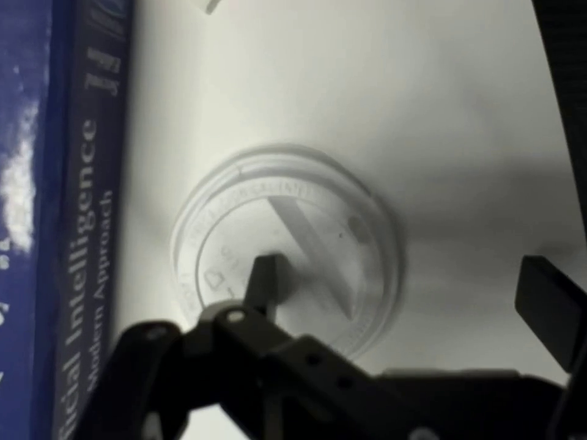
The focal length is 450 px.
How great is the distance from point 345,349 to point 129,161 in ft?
0.37

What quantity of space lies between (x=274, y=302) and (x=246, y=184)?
0.05m

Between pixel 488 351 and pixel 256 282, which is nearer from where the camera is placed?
pixel 256 282

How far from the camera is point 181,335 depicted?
0.361 feet

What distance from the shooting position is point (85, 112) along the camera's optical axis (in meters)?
0.14

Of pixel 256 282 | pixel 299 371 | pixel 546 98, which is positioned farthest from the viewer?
pixel 546 98

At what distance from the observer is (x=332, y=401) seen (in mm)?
79

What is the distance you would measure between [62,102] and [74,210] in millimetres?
34

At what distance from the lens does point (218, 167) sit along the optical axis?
6.85 inches

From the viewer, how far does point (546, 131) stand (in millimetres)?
165

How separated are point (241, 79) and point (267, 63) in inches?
0.44

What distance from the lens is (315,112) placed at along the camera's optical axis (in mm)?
168

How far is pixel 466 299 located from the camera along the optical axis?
0.584ft

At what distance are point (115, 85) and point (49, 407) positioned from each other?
11.0cm

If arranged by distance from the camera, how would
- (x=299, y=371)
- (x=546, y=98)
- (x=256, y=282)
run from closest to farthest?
(x=299, y=371)
(x=256, y=282)
(x=546, y=98)

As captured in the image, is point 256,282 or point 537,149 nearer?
point 256,282

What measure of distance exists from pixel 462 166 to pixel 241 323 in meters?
0.11

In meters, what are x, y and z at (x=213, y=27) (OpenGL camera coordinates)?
(-0.029, 0.070, -0.165)

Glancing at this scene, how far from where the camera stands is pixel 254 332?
109mm

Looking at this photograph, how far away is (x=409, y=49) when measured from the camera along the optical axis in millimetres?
162

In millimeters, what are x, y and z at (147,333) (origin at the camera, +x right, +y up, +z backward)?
(-34, -27, -107)

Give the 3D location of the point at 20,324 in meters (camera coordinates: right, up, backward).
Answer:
(-0.083, -0.032, -0.140)
